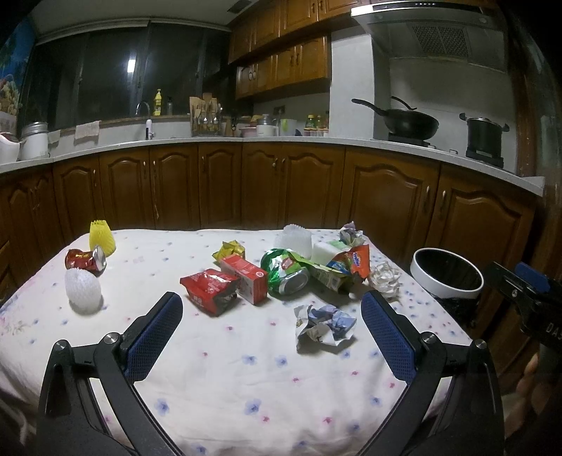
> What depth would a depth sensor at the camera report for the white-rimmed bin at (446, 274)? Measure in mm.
Its depth is about 438 mm.
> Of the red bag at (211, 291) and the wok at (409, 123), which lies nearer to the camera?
The red bag is nearer the lens.
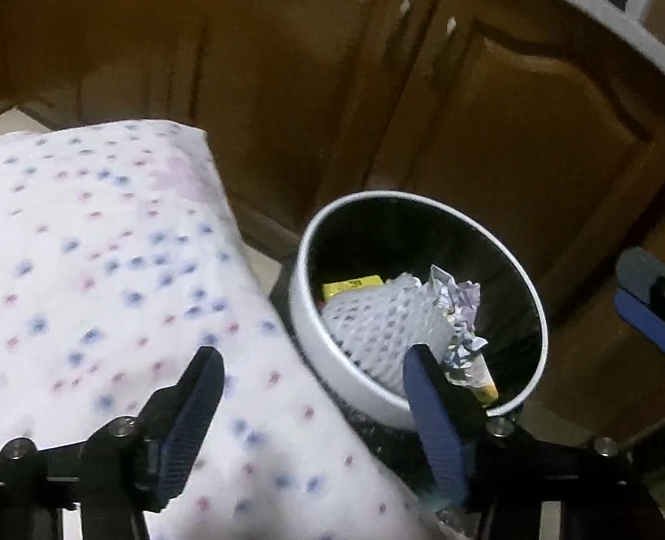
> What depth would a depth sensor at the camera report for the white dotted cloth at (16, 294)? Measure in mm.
Its depth is about 188 mm.
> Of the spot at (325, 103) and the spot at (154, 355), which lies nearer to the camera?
The spot at (154, 355) is nearer the lens.
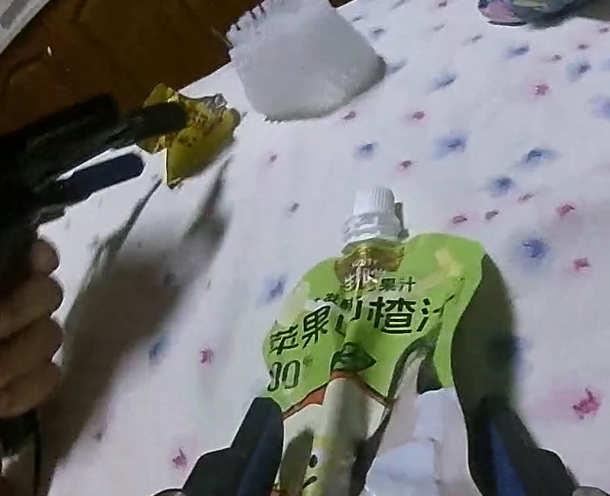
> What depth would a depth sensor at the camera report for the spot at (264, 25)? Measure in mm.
Its depth is about 248 mm.
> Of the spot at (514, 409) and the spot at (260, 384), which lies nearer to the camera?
The spot at (514, 409) is nearer the lens.
